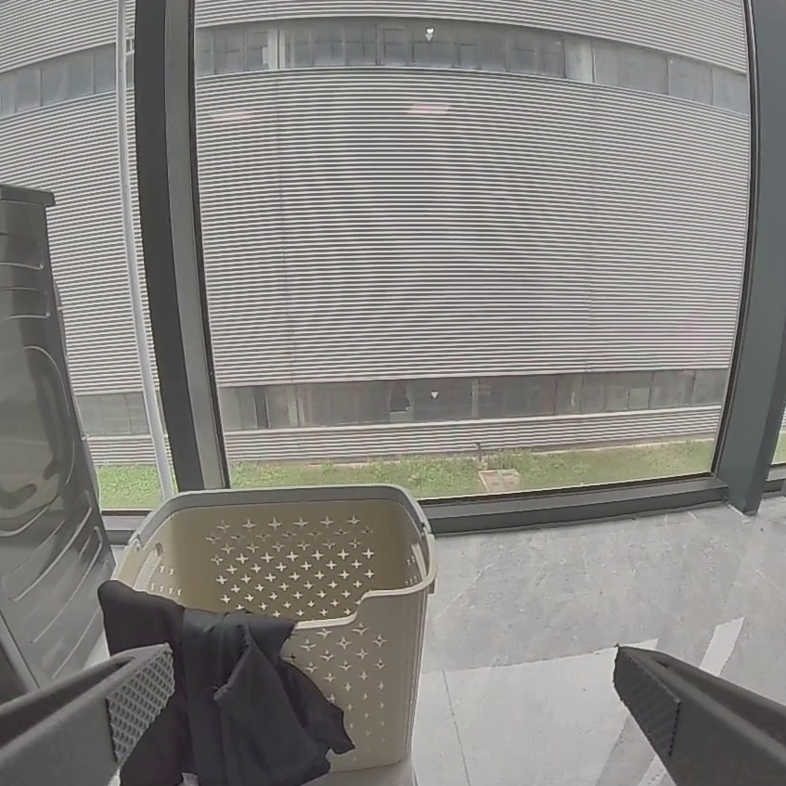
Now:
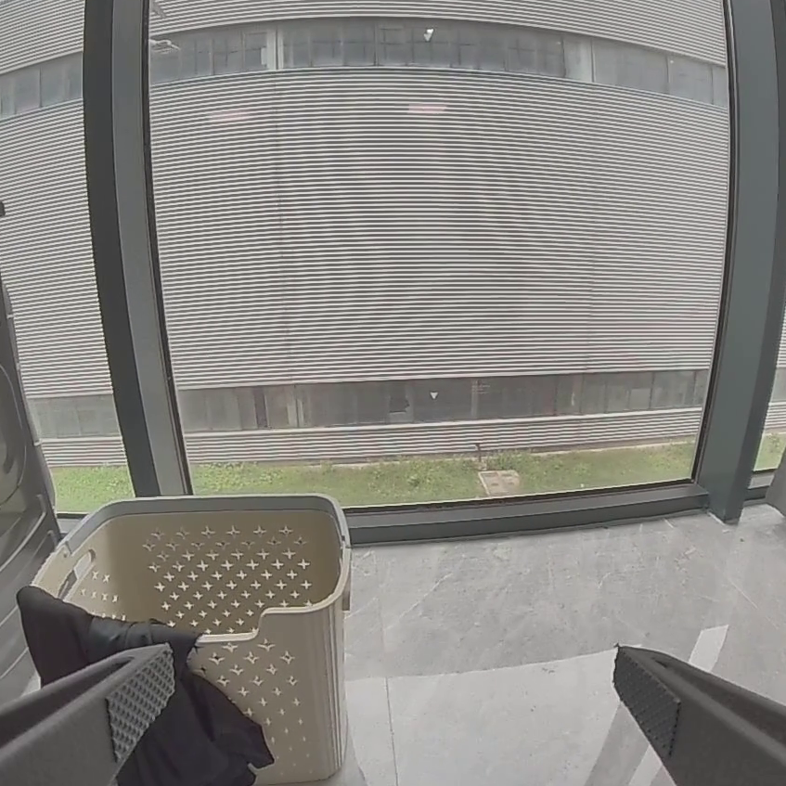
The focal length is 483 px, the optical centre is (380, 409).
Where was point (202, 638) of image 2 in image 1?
[298, 625]
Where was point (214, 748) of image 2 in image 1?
[306, 735]
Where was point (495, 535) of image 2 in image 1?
[528, 527]
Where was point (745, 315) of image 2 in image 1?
[765, 315]
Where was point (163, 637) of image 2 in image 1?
[256, 627]
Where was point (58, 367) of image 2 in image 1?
[96, 361]
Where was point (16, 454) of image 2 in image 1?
[62, 450]
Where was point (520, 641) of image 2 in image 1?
[564, 626]
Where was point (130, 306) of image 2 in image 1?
[179, 300]
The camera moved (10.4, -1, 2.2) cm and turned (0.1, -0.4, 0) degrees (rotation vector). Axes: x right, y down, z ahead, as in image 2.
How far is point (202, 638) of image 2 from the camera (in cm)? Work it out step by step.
Match in image 1: (298, 625)
Lens distortion: too large to triangulate
Estimated depth: about 46.0 cm
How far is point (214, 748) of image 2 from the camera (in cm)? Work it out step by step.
Match in image 1: (306, 735)
Lens distortion: too large to triangulate
Estimated depth: about 44.8 cm
